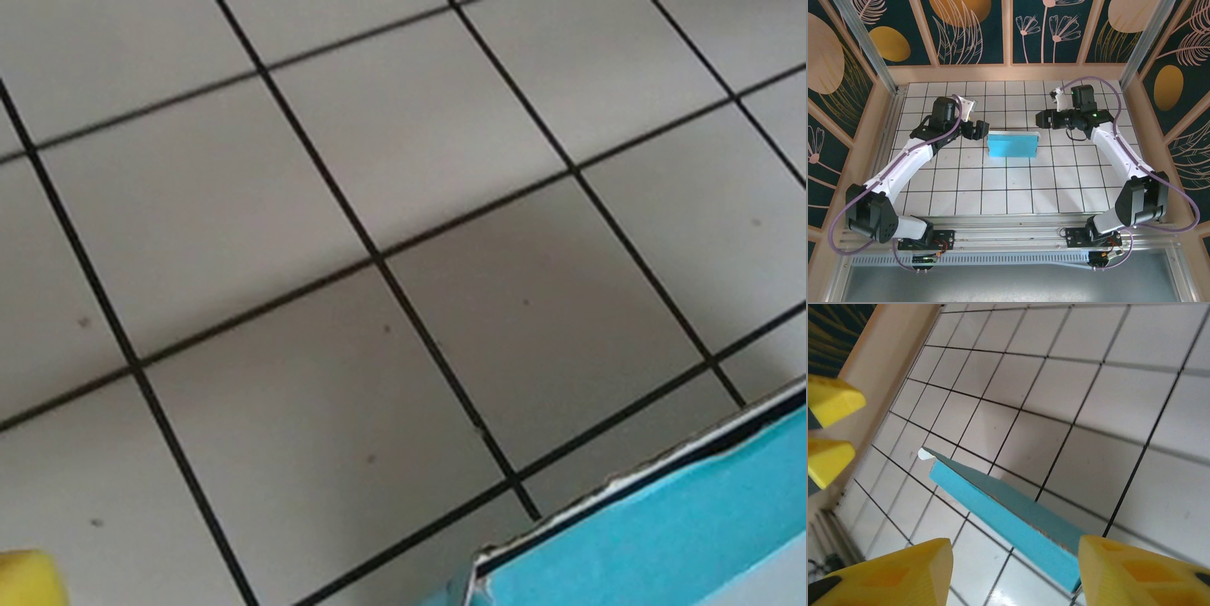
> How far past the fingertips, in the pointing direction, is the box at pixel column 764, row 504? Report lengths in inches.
3.3
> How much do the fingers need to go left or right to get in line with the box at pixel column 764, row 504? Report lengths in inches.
2.9 right
